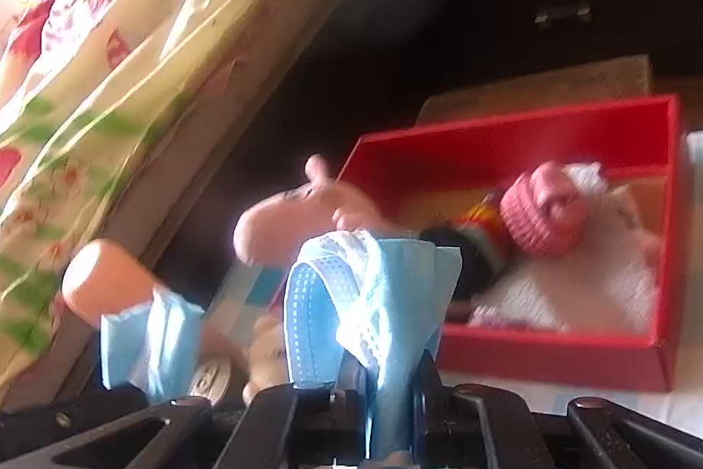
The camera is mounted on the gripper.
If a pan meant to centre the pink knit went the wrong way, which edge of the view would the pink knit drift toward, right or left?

Right.

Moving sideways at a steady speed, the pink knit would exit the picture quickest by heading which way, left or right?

Right.

